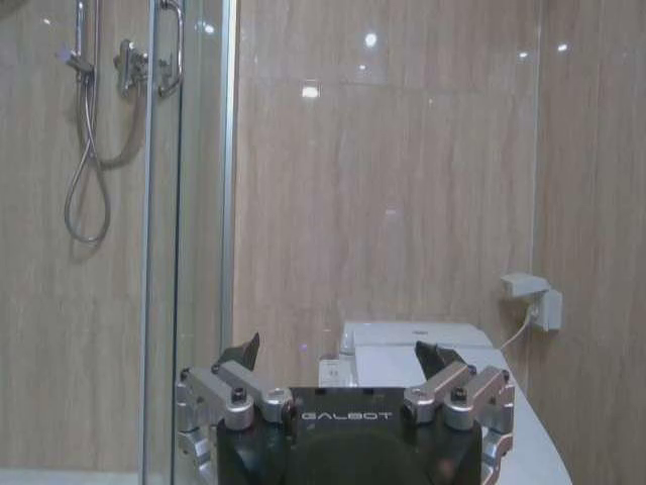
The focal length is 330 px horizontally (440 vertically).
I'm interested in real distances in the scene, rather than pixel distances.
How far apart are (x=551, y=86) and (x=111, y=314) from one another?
1.58 metres

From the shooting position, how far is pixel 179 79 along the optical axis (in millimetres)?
744

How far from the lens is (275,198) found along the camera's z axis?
44.89 inches

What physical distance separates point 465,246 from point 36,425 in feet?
4.96

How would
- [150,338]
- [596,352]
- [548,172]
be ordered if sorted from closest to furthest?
[150,338] → [596,352] → [548,172]

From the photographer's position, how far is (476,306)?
114.7 centimetres

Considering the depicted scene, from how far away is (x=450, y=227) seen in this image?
1144mm

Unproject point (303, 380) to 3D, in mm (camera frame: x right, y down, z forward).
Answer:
(-78, 332, 1130)

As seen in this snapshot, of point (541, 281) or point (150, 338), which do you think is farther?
point (541, 281)

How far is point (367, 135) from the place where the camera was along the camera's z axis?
3.753 ft

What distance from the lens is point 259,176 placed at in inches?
45.03

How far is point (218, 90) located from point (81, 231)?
58.2cm

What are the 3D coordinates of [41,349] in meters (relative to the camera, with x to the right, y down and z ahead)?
(-0.941, 0.240, 1.087)

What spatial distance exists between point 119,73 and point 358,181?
819 mm

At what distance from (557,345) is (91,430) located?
4.977 ft

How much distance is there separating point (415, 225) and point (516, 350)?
0.48 metres

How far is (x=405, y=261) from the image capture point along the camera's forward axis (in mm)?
1142

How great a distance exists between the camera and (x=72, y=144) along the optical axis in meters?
1.10

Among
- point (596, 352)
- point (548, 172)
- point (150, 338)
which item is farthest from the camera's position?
point (548, 172)

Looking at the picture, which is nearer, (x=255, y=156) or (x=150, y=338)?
(x=150, y=338)

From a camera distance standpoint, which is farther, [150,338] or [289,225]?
[289,225]

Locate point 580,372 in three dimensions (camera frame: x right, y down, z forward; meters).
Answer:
(0.733, 0.258, 0.937)

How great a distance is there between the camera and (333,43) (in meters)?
1.14
